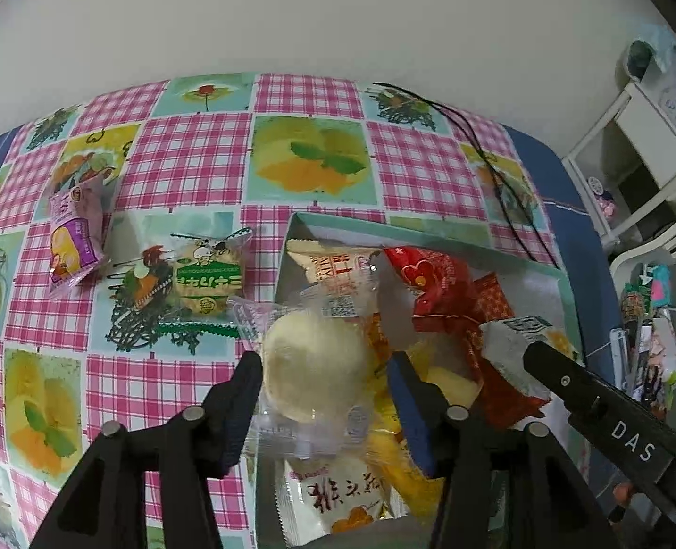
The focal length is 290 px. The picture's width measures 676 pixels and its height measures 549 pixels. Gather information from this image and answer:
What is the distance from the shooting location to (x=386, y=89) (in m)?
0.331

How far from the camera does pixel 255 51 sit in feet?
0.895

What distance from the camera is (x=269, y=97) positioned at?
27.8cm

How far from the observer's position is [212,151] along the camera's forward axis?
23.4cm

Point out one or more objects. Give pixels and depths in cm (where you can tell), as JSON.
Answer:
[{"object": "clear-wrapped round cake", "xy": [315, 370]}, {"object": "purple packet", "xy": [73, 238]}, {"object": "box", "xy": [565, 290], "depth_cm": 24.2}, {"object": "pink-and-white checked tablecloth", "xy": [182, 158], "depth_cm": 22.6}]

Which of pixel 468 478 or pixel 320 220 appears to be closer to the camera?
pixel 468 478

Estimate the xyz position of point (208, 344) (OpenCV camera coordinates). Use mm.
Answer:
(-87, 47, 178)

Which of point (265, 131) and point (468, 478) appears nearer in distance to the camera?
point (468, 478)

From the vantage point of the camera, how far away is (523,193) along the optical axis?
0.315m

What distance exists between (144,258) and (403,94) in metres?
0.365

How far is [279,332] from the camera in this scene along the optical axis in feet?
0.443

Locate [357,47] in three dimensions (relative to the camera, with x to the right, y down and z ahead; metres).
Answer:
(0.029, -0.292, 0.289)

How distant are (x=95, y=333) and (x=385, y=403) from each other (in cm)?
21.2

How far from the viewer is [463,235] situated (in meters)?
0.261

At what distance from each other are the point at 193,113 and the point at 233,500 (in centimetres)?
35.4

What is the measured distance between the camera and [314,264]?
0.177 m

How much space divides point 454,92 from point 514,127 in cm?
15.3

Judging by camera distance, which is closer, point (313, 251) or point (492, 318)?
point (313, 251)
